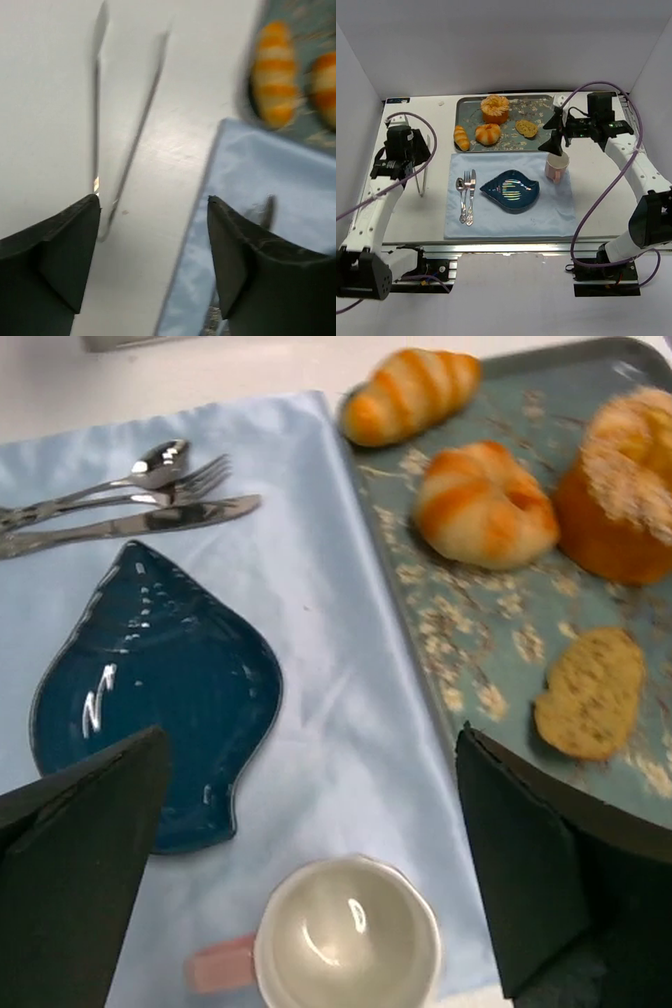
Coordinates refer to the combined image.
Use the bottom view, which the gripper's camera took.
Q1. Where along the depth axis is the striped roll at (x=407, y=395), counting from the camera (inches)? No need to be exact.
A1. 17 in.

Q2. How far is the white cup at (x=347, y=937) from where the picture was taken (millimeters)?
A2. 332 mm.

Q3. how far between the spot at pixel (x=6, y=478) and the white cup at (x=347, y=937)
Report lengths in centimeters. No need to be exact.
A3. 43 cm.

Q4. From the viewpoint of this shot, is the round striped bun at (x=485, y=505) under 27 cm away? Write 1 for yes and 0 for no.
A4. 0

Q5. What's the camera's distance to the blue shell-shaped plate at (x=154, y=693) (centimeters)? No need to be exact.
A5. 37 cm.

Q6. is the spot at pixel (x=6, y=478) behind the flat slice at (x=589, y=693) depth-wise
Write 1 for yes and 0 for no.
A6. 1

